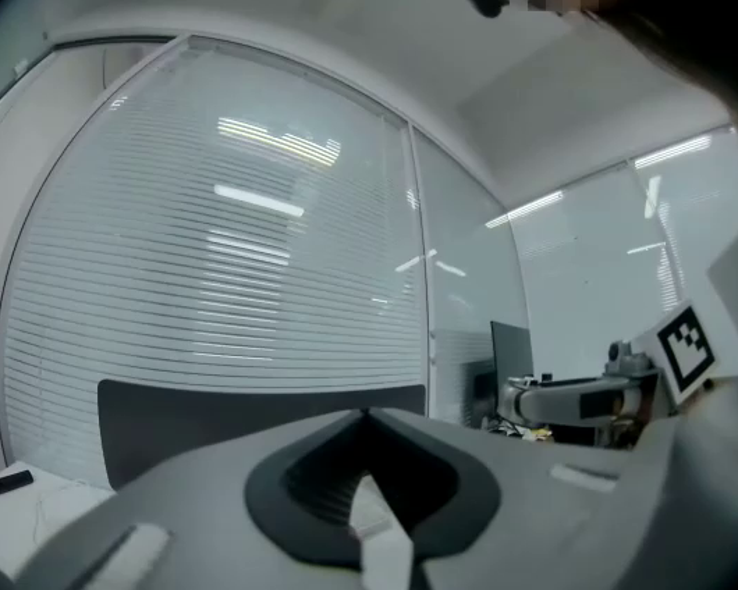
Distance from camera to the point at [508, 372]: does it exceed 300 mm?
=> yes
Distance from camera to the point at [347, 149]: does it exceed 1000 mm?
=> no
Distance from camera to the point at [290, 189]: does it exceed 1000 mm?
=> no
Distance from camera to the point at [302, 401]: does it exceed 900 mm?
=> no
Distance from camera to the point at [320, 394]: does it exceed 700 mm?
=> no
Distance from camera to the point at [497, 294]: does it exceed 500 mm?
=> yes
